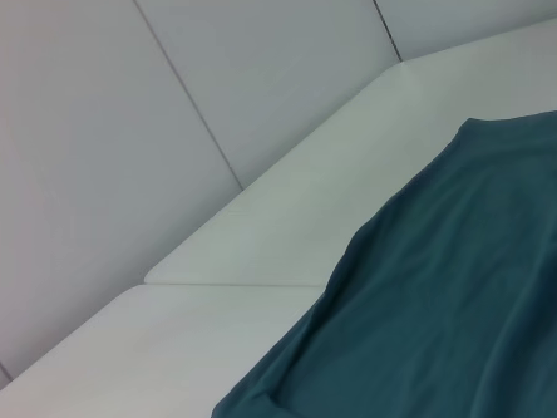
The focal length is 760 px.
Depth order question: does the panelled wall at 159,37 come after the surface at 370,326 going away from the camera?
yes
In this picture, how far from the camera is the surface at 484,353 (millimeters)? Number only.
472
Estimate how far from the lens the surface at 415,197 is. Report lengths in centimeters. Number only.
72.7
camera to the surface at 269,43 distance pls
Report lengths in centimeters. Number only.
110.6
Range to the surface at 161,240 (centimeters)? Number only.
101.0
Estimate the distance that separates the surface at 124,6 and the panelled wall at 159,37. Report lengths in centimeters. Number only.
5.8
